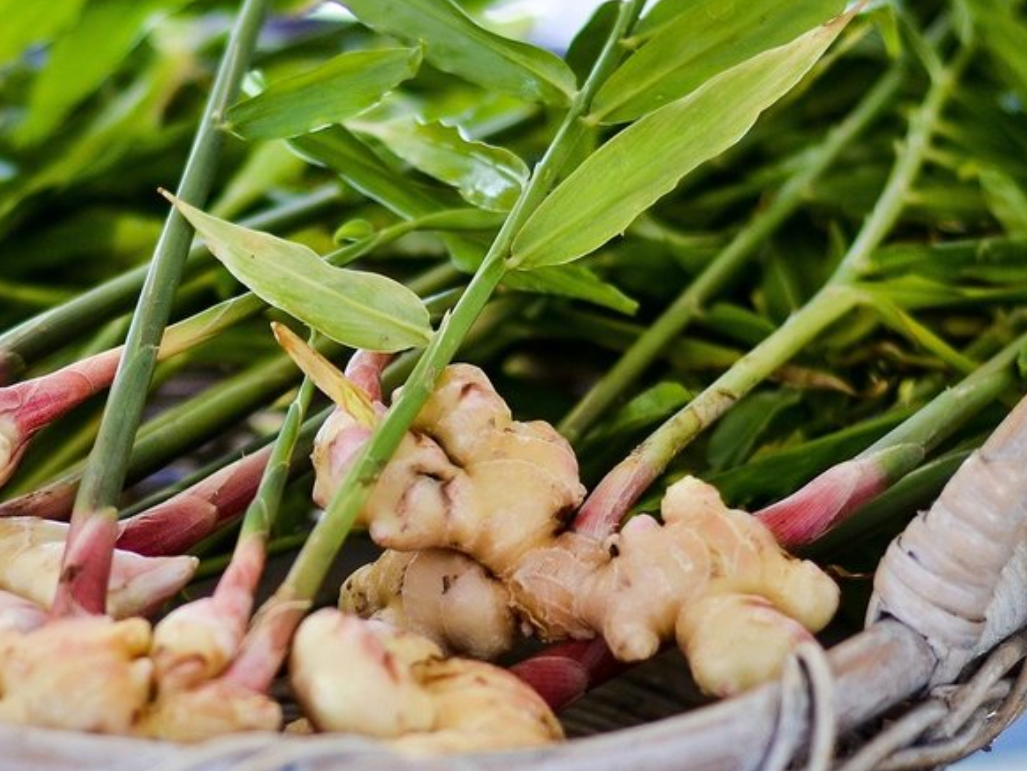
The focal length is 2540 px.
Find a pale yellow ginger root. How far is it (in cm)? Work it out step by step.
Pixel: (670, 579)
Opposite edges: (511, 586), (824, 572)
Apparent size = sqrt((824 - 511)**2 + (586 - 572)**2) = 313 px
Physical size ~ 7.3 cm
Distance = focal length * physical size / apparent size = 2540 * 7.3 / 313 = 59.2 cm
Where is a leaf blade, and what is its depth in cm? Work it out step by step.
Pixel: (661, 151)
Opposite edges: (511, 264), (847, 15)
Apparent size = sqrt((847 - 511)**2 + (264 - 15)**2) = 418 px
Physical size ~ 10.3 cm
Distance = focal length * physical size / apparent size = 2540 * 10.3 / 418 = 62.6 cm
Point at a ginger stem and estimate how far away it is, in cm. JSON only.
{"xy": [177, 246], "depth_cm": 67.2}
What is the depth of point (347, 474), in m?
0.597
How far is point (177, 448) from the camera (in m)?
0.713
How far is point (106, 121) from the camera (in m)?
0.930
